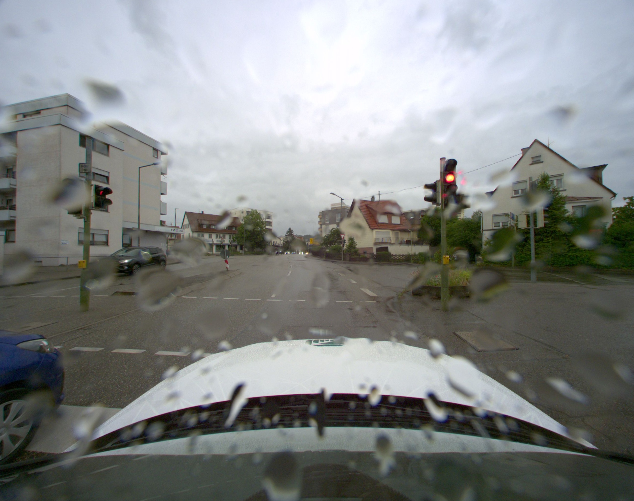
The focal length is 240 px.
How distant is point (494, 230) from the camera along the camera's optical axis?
75.4 ft

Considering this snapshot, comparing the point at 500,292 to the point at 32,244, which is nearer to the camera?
the point at 500,292

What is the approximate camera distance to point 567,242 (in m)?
17.6

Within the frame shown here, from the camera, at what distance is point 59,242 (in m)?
19.9

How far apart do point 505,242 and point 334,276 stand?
16.5 metres

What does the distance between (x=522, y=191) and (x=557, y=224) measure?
503 centimetres

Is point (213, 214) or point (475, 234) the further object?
point (213, 214)

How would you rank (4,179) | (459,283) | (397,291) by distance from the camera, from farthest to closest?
(4,179) → (397,291) → (459,283)

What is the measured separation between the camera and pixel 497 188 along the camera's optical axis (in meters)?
22.8

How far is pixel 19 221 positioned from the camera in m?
21.0

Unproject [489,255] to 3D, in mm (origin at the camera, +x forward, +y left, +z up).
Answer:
(20589, -14589, -566)

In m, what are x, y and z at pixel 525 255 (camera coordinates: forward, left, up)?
(18.94, -16.30, -0.51)

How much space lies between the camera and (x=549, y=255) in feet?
59.1

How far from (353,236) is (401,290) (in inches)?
1145

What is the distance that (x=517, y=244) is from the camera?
19.8m

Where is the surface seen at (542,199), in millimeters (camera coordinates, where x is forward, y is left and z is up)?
(18880, -17565, 3892)

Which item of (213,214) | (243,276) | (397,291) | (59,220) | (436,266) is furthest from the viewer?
(213,214)

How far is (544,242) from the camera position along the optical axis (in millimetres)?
18276

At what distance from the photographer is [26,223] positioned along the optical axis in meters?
20.8

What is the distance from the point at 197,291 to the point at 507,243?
76.7 feet

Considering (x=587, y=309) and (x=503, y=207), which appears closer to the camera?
(x=587, y=309)

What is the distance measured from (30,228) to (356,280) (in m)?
28.8

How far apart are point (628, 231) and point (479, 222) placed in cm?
1242
